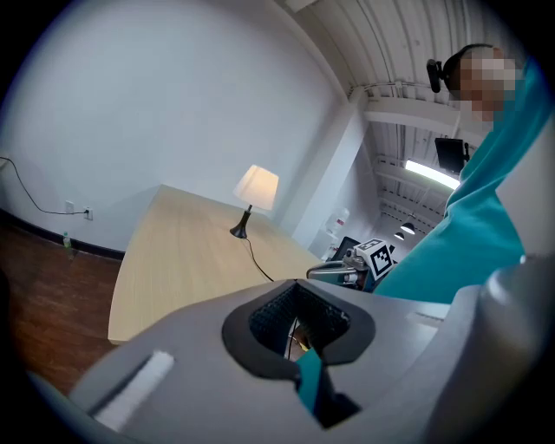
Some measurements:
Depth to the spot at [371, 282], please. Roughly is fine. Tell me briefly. About 255 millimeters from the camera.
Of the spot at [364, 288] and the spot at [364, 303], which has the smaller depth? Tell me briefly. The spot at [364, 303] is in front.
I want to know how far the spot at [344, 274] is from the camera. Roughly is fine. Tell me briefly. It's roughly 266 millimeters from the lens.
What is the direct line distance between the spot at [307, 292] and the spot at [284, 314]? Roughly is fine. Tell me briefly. Just about 24 millimeters.
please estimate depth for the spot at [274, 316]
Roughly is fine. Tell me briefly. Looks like 72 millimeters.
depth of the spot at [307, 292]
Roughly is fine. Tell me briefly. Maybe 83 millimeters.
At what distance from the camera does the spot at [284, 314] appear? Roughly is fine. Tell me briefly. The camera is 82 millimeters from the spot at [284, 314].
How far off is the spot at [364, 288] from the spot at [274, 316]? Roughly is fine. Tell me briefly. It's about 287 millimeters.
